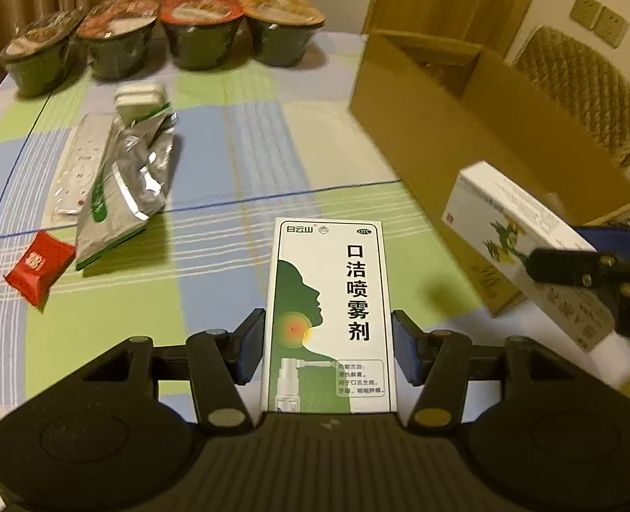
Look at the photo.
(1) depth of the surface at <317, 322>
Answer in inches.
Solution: about 5.8 in
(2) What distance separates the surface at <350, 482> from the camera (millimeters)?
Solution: about 47 mm
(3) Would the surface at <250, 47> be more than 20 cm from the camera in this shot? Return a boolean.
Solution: true
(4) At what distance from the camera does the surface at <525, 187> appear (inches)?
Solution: about 9.1 in
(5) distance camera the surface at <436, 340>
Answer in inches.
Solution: about 4.1 in
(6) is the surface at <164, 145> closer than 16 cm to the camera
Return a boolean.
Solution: false
